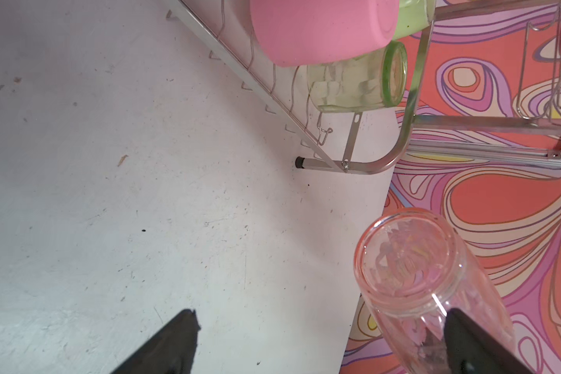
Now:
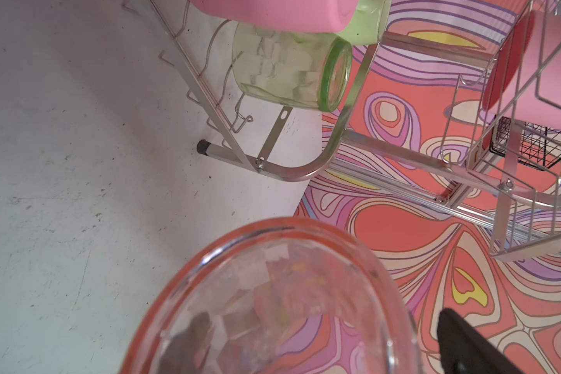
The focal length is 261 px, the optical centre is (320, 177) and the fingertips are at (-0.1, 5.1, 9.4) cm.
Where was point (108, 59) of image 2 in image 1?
[234, 121]
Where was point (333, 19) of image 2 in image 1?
[378, 39]
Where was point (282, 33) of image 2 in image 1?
[339, 60]
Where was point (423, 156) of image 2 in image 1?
[506, 117]
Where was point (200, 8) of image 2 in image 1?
[282, 66]
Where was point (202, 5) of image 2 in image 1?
[284, 64]
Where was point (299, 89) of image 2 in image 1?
[365, 96]
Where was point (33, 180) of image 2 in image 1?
[212, 209]
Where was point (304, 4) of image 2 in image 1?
[354, 39]
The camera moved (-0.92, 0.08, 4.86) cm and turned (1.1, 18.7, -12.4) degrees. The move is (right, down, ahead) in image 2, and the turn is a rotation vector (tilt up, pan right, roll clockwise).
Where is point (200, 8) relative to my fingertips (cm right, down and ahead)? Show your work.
Same point in image 1: (282, 66)
Lens distortion: small
With the camera's turn undone = (282, 66) rotated by (-1.1, -18.7, 12.4) degrees = (217, 46)
Shift in y = 46 − 8 = 38 px
Pixels from centre = 46 − 177 = -131 px
Depth = (focal length × move down − pixels from centre × move ahead) ÷ shift = (261 × 0.08 − (-131) × 4.86) ÷ 38 = (20.88 − (-636.66)) ÷ 38 = 657.54 ÷ 38 = 17.3 cm
Right of the camera ≈ -8.0 cm
Down from the camera ≈ -10.5 cm
From the fingertips = (right, down, depth) − fingertips = (-8.0, -10.5, 17.3) − (-0.1, 5.1, 9.4) = (-7.9, -15.6, 7.9) cm
Between the fingers? no
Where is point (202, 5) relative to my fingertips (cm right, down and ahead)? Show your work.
Same point in image 1: (284, 64)
Lens distortion: small
With the camera's turn undone = (284, 64) rotated by (-1.1, -18.7, 12.4) degrees = (219, 45)
Shift in y = 45 − 5 = 40 px
Pixels from centre = 45 − 177 = -132 px
Depth = (focal length × move down − pixels from centre × move ahead) ÷ shift = (261 × 0.08 − (-132) × 4.86) ÷ 40 = (20.88 − (-641.52)) ÷ 40 = 662.4 ÷ 40 = 16.6 cm
Right of the camera ≈ -7.5 cm
Down from the camera ≈ -10.2 cm
From the fingertips = (right, down, depth) − fingertips = (-7.5, -10.2, 16.6) − (-0.1, 5.1, 9.4) = (-7.4, -15.3, 7.2) cm
Between the fingers? no
